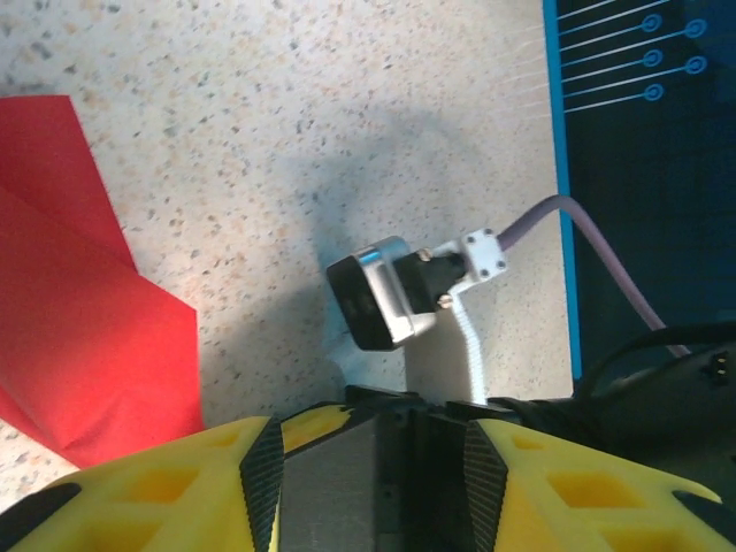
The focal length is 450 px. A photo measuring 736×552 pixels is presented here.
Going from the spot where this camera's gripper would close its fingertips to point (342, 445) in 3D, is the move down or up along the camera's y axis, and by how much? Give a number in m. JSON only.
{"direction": "down", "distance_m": 0.020}

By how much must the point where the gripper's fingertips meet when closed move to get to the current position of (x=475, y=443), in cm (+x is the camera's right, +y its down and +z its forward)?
(2.0, -0.2, -0.7)

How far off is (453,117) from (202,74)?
200 millimetres

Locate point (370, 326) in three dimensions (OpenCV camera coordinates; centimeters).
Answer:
(0.1, 2.0, 18.0)

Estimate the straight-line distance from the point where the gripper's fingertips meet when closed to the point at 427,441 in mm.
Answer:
70

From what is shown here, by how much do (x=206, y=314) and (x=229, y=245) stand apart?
0.092ft

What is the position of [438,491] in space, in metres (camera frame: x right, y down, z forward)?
(0.024, 0.073, 0.150)

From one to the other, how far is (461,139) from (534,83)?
192mm

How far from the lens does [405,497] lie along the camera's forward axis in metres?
0.153

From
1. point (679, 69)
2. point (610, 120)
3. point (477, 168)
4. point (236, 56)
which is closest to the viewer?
point (236, 56)

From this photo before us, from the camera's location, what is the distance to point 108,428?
135mm

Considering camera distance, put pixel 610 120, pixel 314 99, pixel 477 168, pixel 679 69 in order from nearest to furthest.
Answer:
pixel 314 99
pixel 477 168
pixel 679 69
pixel 610 120

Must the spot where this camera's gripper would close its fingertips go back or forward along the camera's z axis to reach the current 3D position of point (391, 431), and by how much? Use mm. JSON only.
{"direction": "forward", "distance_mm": 59}

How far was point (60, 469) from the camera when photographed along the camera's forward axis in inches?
5.06

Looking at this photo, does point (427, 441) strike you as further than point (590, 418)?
No

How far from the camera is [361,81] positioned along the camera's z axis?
0.238 meters

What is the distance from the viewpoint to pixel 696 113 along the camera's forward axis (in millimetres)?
487

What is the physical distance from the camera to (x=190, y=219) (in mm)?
161

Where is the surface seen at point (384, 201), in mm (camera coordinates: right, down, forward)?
(9, -41, 253)

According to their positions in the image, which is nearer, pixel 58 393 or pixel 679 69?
pixel 58 393

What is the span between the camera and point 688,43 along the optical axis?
18.87 inches

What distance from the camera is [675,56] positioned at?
487mm

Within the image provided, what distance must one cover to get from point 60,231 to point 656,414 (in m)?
0.201

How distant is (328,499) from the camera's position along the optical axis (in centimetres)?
13.7

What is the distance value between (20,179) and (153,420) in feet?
0.269

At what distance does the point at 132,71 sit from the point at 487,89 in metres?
0.293

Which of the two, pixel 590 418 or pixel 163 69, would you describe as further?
pixel 590 418
